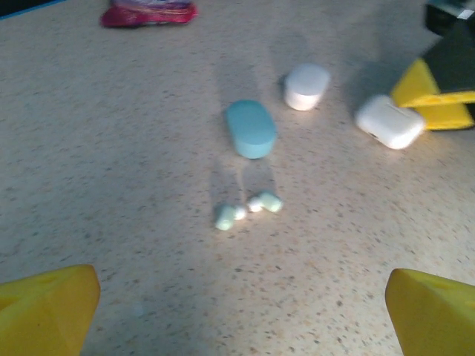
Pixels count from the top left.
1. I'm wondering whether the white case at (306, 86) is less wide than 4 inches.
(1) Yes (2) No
(1) Yes
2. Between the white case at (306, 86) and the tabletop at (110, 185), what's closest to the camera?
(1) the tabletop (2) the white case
(1) the tabletop
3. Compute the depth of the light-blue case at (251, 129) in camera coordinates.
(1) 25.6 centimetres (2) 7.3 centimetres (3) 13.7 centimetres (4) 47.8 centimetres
(1) 25.6 centimetres
